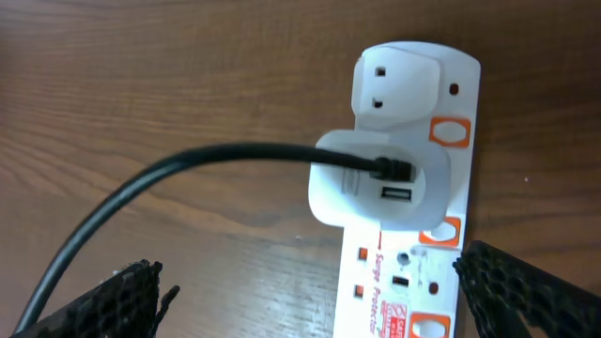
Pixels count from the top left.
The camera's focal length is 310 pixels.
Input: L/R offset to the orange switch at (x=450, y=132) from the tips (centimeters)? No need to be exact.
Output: 8 right
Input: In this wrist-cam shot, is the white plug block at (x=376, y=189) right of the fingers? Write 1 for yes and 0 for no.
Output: 1
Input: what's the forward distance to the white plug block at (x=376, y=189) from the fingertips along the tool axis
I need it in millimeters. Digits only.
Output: 57
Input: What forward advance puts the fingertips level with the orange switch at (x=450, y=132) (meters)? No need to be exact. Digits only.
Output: 0.09
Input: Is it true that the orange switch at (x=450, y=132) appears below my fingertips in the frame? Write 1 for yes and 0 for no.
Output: 0
